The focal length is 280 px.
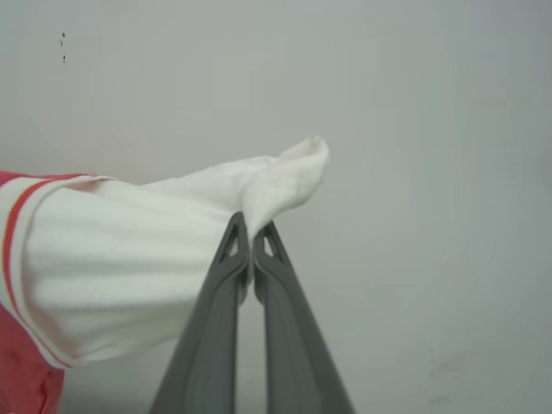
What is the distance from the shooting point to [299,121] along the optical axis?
1.194 feet

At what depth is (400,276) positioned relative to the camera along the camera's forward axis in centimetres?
46.1

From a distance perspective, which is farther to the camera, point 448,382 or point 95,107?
point 448,382

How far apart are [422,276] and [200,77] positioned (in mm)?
442

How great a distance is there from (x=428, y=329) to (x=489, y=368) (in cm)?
17.7

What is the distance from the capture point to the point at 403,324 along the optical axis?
1.613 ft

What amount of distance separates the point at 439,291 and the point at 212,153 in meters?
0.423

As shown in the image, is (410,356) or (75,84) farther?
(410,356)

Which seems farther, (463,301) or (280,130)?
(463,301)

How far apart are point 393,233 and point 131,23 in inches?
17.52

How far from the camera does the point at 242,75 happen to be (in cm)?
34.1

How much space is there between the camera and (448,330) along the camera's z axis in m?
0.510

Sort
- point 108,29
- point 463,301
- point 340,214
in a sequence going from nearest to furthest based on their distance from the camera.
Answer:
point 108,29, point 340,214, point 463,301

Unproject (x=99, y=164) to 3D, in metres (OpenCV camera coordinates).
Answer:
(-0.235, -0.057, 0.349)

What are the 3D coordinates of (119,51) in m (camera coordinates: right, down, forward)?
(-0.188, -0.188, 0.315)

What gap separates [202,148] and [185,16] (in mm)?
154

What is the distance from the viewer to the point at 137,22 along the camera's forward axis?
308 millimetres

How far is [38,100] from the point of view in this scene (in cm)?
31.7

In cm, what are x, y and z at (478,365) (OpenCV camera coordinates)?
(37.8, 29.6, 54.7)

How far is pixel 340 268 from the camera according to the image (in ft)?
1.447

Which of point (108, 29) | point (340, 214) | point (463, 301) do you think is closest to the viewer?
point (108, 29)

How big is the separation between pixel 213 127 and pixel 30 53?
239 millimetres

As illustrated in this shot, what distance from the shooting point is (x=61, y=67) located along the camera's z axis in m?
0.310
